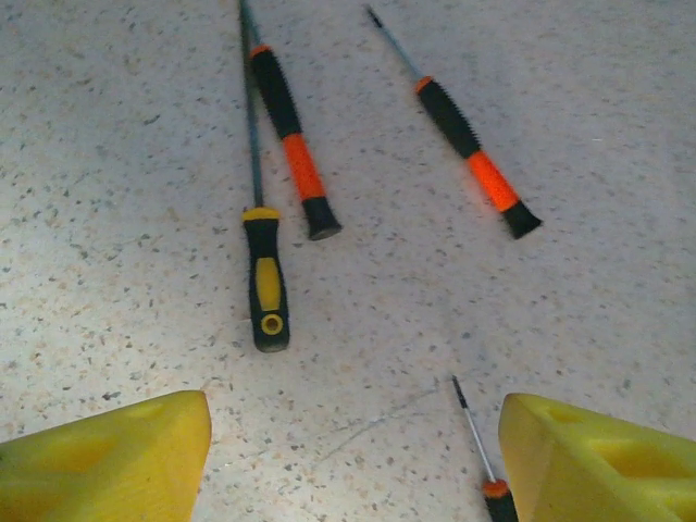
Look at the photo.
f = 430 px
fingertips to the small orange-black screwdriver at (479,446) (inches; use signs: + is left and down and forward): (-2, +4, +3)
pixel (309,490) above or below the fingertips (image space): below
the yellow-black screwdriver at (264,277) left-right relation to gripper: left
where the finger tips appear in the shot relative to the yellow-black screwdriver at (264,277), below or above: below
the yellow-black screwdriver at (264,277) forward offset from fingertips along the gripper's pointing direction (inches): 3
